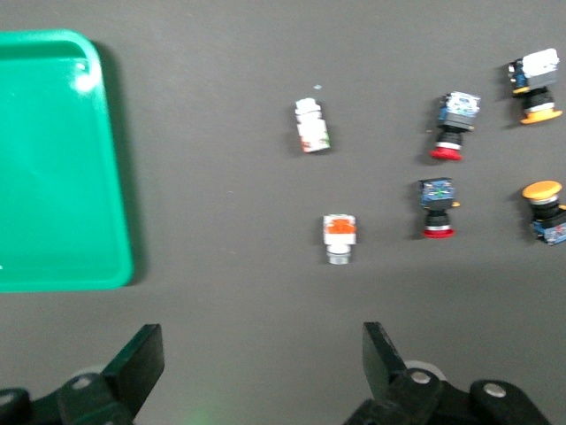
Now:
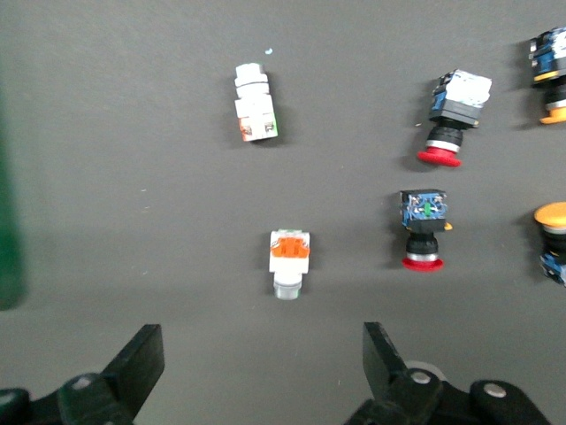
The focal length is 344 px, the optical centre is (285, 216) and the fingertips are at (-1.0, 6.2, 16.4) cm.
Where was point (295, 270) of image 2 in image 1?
[344, 242]
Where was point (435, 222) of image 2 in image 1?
[445, 201]
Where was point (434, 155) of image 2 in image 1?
[442, 153]
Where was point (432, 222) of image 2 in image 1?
[443, 201]
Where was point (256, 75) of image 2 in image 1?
[312, 106]
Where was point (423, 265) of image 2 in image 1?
[439, 233]
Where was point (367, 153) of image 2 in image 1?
[392, 154]
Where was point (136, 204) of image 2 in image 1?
[225, 202]
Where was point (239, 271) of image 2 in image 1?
[301, 247]
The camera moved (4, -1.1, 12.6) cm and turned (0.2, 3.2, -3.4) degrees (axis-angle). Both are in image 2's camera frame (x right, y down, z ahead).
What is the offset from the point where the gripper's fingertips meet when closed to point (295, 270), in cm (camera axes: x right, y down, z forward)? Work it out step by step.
Same point in image 1: (344, 242)
Lens distortion: small
Without the rotation = (344, 242) rotated by (-0.2, -3.2, 3.4) degrees = (323, 246)
Shift in x = 323 - 295 = 28 px
Pixels from centre = 323 - 285 = 38 px
Depth = (focal length · move right - pixels from centre · move ahead) / shift = (344 · 4 - 38 · 12.6) / 28 = (1376 - 478.8) / 28 = 897.2 / 28 = 32.0 cm
Right of the camera = (x - centre x) · depth / focal length = (295 - 285) · 32.0 / 344 = 0.9 cm
Down from the camera = (y - centre y) · depth / focal length = (270 - 216) · 32.0 / 344 = 5.0 cm
From the fingertips = (right, down, depth) - fingertips = (0.9, 5.0, 32.0) - (-1.0, 6.2, 16.4) = (1.9, -1.2, 15.6) cm
If I closed now, would that point be between the fingertips? no
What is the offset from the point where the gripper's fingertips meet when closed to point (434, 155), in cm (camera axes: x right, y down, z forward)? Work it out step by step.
Same point in image 1: (442, 153)
Lens distortion: small, but the parallax is too slight for a reliable depth
Depth ≈ 29.7 cm
Right of the camera = (x - centre x) · depth / focal length = (434 - 285) · 29.7 / 344 = 12.9 cm
Down from the camera = (y - centre y) · depth / focal length = (155 - 216) · 29.7 / 344 = -5.3 cm
From the fingertips = (right, down, depth) - fingertips = (12.9, -5.3, 29.7) - (-1.0, 6.2, 16.4) = (13.9, -11.5, 13.3) cm
If I closed now, would that point be between the fingertips? no
